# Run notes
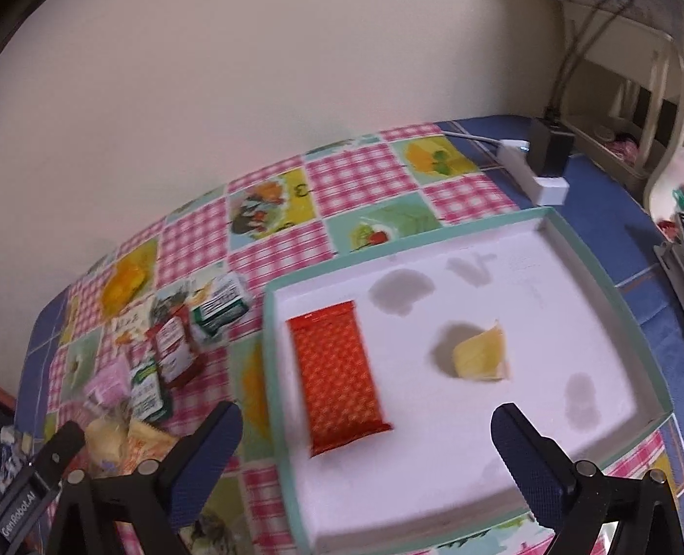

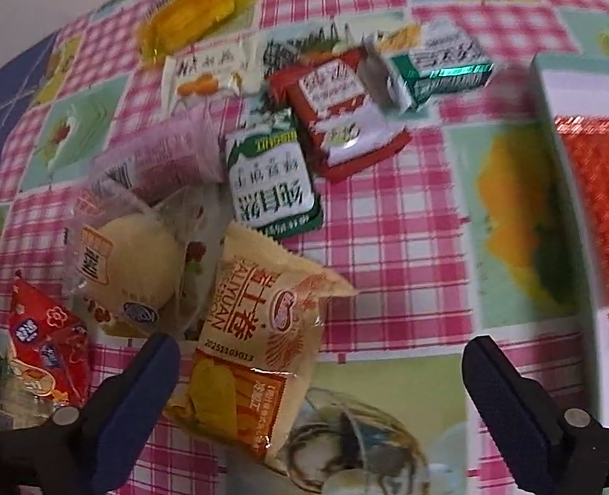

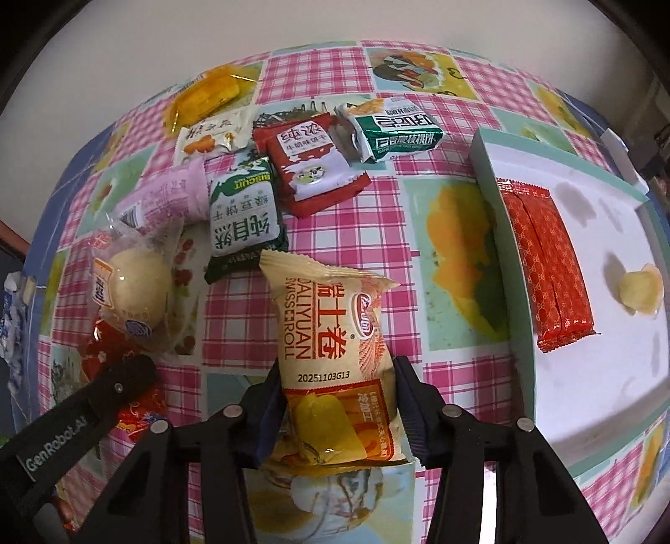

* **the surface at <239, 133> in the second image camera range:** 203 mm
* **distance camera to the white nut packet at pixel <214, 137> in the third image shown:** 169 mm
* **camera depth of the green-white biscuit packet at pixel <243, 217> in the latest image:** 131 mm
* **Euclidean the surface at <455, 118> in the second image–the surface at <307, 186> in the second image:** 102 mm
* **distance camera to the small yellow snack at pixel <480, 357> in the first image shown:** 175 mm
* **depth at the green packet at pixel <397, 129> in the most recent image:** 141 mm
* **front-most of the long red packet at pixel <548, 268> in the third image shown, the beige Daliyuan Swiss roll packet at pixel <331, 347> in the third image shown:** The beige Daliyuan Swiss roll packet
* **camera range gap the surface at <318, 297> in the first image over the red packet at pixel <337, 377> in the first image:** 65 mm
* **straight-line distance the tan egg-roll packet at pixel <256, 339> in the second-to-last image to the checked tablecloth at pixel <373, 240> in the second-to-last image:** 80 mm
